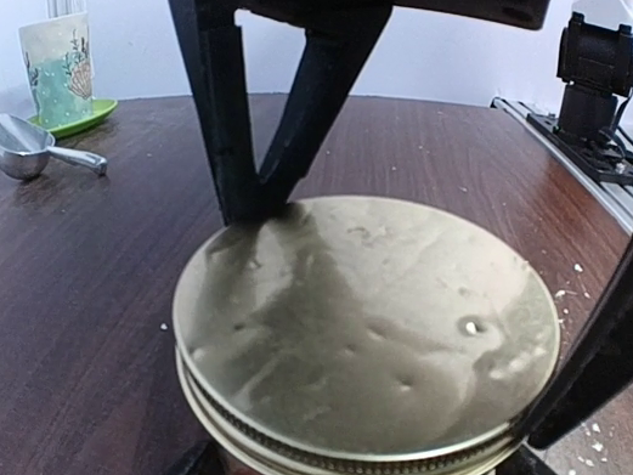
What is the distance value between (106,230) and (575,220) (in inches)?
12.27

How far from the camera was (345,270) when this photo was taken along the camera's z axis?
0.087 m

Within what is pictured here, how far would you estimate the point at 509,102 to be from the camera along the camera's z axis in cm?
55.3

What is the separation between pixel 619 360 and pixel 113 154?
40.2cm

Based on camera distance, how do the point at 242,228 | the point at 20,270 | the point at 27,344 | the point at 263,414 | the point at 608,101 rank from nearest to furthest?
the point at 263,414, the point at 242,228, the point at 27,344, the point at 20,270, the point at 608,101

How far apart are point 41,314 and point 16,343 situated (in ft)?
0.069

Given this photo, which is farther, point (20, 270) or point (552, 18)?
point (552, 18)

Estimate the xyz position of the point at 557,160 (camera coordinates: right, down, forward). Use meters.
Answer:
(0.233, -0.078, 0.347)

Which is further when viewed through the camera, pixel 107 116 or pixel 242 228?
pixel 107 116

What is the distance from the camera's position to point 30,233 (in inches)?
9.25

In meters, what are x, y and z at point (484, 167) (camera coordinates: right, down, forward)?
(0.139, -0.060, 0.320)

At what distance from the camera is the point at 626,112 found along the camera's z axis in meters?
0.530

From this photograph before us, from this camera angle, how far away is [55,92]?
409 millimetres

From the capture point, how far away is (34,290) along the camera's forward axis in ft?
0.604

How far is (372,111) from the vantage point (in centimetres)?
46.2

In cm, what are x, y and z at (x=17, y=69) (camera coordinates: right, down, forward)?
(-47.1, -26.2, 49.1)

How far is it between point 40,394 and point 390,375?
14.5 cm

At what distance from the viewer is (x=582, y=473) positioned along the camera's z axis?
3.90 inches

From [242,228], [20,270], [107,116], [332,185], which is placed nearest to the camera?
[242,228]

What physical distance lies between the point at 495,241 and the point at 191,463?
90 mm

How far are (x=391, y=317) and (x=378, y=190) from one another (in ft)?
0.689

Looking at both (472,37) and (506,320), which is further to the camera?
(472,37)

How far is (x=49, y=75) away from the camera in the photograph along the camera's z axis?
394 mm
